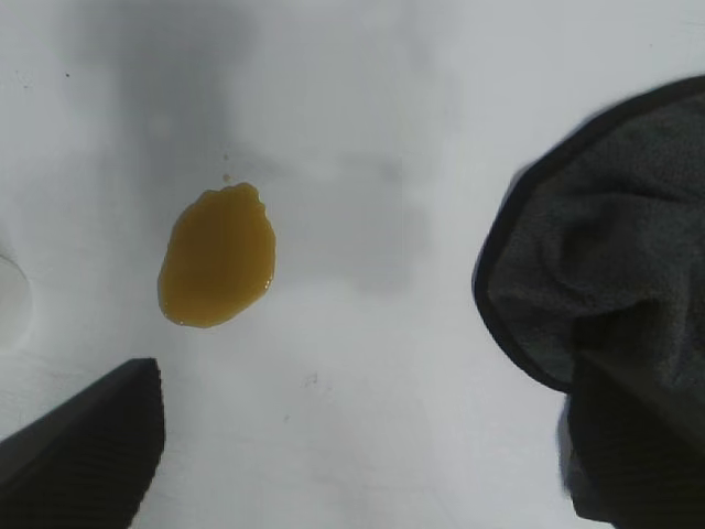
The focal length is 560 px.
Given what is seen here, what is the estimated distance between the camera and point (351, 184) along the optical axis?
0.27 meters

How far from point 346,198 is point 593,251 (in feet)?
0.36

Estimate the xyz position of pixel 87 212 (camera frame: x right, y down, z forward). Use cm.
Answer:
(-13.8, -2.0, 29.2)

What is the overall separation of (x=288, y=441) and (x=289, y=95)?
0.17m

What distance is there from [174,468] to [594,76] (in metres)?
0.27

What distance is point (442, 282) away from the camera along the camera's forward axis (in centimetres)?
26.0

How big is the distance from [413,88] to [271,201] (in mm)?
85

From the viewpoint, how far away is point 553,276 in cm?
23.6

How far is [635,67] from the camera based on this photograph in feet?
0.79

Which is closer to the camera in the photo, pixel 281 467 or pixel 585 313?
pixel 585 313

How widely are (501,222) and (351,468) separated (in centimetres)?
13.5

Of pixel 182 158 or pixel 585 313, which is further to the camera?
pixel 182 158

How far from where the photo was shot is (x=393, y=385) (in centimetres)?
26.6

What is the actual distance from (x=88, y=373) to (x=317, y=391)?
120 millimetres

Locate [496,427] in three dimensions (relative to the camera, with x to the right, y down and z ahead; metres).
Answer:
(0.064, 0.079, 0.258)

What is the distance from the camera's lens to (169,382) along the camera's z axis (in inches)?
11.23

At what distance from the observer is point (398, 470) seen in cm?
26.6

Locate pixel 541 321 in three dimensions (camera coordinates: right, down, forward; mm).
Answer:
(79, 30, 242)

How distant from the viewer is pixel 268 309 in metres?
0.28

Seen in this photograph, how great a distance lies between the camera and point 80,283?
0.960 ft
